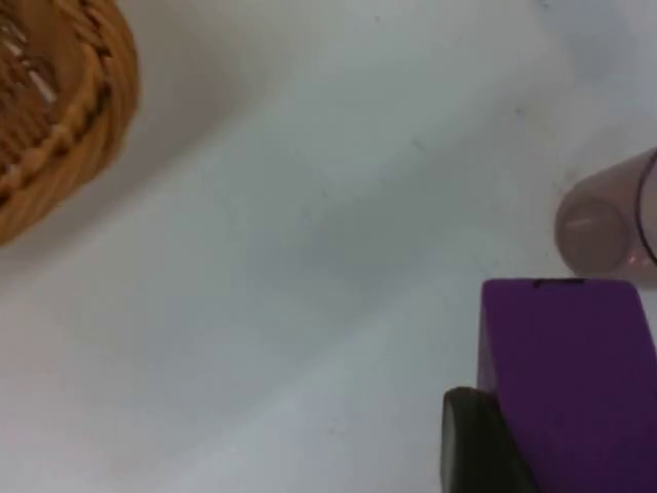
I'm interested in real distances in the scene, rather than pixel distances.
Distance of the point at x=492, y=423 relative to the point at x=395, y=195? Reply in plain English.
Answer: Measured point to point, the point at x=395, y=195 and the point at x=492, y=423 are 265 millimeters apart.
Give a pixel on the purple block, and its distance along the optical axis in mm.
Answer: x=570, y=380, 111 millimeters
